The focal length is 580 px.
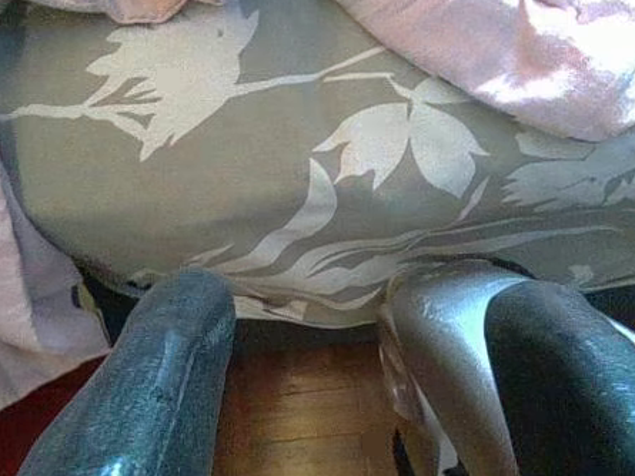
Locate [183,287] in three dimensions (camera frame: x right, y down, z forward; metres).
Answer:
(-0.021, 0.008, 0.090)

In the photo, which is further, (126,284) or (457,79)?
(126,284)

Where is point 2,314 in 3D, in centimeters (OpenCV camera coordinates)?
(-15.2, 3.7, 27.4)

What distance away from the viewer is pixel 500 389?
3.87 inches

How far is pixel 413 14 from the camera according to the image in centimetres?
23.7

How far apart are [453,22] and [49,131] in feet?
0.592

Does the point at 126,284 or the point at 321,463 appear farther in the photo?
the point at 321,463

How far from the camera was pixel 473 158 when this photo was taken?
26.2 cm

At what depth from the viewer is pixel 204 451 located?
76 mm

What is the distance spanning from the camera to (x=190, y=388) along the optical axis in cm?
6.8

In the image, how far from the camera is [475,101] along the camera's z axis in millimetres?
249

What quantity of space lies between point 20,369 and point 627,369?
1.162 feet

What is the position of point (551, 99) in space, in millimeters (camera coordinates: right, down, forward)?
(93, -55, 230)

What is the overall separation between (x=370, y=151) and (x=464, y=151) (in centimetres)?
4.2

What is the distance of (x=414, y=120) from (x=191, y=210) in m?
0.111

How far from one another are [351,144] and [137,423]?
21.4 centimetres

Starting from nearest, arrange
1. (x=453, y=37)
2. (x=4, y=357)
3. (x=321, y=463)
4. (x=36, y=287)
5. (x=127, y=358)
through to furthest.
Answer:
(x=127, y=358) < (x=453, y=37) < (x=36, y=287) < (x=4, y=357) < (x=321, y=463)

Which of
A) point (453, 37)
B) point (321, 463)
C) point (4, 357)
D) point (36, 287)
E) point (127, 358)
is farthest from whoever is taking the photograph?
point (321, 463)

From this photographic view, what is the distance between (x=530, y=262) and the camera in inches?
13.94

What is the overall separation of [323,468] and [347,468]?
0.086 feet

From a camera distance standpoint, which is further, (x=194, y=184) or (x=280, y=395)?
(x=280, y=395)

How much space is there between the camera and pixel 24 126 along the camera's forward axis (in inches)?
10.20

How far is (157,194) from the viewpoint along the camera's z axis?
26.8cm
